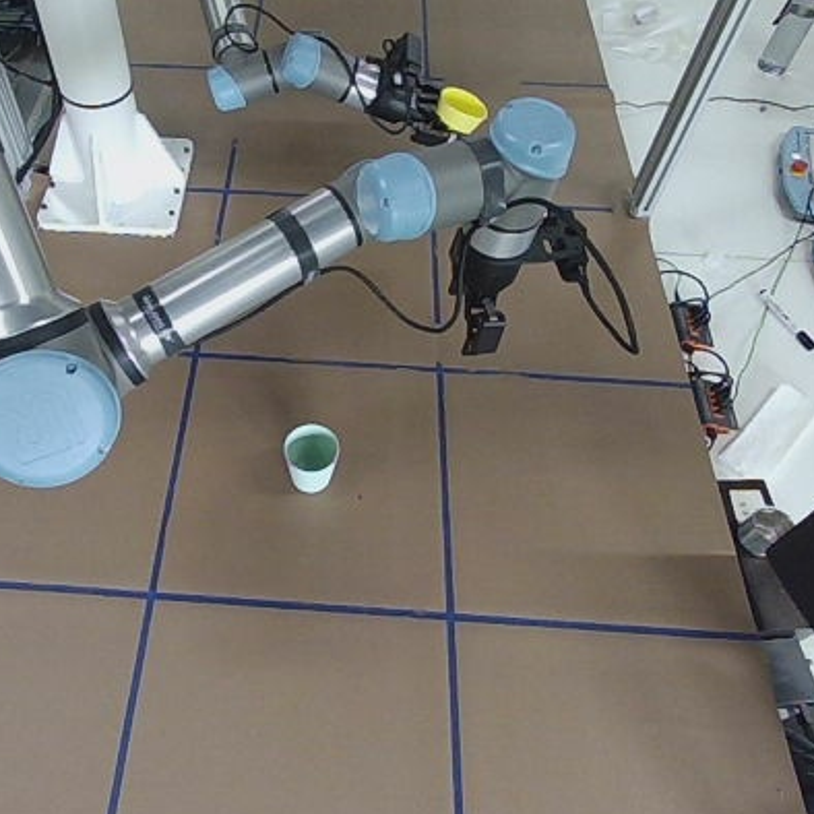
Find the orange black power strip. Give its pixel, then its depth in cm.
(707, 377), 130.6 cm
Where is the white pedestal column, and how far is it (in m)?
(108, 168), 1.369 m
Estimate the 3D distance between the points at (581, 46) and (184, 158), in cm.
97.9
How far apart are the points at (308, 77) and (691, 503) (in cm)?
86.0
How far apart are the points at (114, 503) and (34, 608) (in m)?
0.18
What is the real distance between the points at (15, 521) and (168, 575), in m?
0.24
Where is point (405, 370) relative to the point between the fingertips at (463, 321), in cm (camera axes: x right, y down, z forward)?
-3.3, 5.8, 27.4
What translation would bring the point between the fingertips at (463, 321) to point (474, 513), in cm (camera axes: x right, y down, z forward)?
4.4, 26.4, 13.2
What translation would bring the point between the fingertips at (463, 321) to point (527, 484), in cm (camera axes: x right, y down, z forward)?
12.9, 22.6, 15.9
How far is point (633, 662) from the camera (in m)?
0.97
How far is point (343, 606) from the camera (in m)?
1.01
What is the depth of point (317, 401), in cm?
119.7
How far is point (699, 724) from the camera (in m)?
0.93
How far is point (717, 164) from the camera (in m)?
1.69
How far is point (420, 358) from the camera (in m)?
1.25
